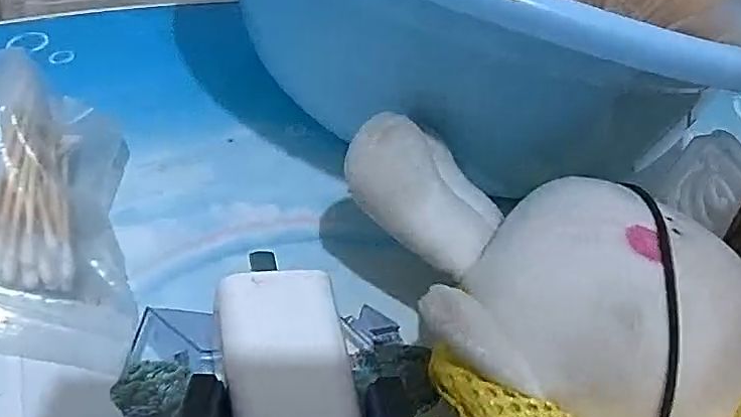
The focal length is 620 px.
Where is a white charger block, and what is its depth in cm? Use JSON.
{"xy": [293, 387], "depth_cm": 11.5}
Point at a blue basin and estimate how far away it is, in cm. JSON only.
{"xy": [389, 64], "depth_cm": 16.6}
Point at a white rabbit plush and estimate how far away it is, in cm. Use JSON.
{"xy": [590, 306], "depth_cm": 11.3}
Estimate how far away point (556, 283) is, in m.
0.118
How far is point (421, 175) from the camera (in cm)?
14.7
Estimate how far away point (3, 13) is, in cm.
72.2
